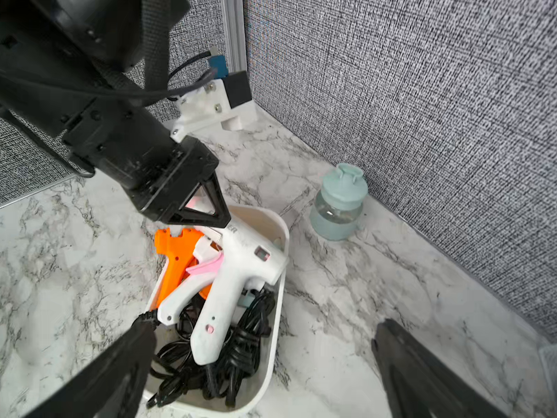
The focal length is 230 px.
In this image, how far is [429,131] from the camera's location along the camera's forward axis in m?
0.39

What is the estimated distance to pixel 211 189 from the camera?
0.20 metres

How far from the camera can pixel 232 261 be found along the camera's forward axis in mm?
263

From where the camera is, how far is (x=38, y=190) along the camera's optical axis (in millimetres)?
497

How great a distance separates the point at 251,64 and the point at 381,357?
0.73m

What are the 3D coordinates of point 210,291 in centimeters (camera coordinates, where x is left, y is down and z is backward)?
(7.8, 8.6, -26.1)

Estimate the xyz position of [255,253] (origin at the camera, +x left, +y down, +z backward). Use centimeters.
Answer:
(2.7, 4.7, -26.5)

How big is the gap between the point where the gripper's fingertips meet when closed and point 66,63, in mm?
165

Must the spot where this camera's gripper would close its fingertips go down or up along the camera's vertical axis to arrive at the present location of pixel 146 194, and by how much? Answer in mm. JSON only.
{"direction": "up", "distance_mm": 58}

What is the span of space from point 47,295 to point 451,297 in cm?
63.2

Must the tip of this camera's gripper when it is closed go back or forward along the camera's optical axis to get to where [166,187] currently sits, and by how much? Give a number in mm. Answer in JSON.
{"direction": "forward", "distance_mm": 71}

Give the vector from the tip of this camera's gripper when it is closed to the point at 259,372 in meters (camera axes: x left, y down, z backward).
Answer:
(0.019, 0.137, -0.191)

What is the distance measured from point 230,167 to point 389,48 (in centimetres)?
36.0

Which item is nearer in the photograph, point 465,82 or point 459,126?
point 465,82

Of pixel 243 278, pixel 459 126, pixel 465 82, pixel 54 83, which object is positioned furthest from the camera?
pixel 459 126

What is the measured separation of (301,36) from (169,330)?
1.824 feet

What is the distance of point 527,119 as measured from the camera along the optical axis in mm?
296

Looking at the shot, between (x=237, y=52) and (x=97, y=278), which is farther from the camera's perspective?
(x=237, y=52)

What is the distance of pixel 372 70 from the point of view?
0.41 meters

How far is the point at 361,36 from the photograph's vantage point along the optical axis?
1.302ft

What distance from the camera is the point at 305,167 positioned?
54.2 cm

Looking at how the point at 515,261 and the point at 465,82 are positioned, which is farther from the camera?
the point at 515,261

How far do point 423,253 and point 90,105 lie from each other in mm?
483

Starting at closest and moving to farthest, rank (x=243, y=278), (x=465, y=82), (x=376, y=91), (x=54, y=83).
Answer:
(x=54, y=83), (x=243, y=278), (x=465, y=82), (x=376, y=91)

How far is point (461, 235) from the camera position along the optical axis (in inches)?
16.36

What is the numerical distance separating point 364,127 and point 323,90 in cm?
12.0

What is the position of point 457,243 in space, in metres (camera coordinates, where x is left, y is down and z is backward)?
(-0.307, 0.055, -0.425)
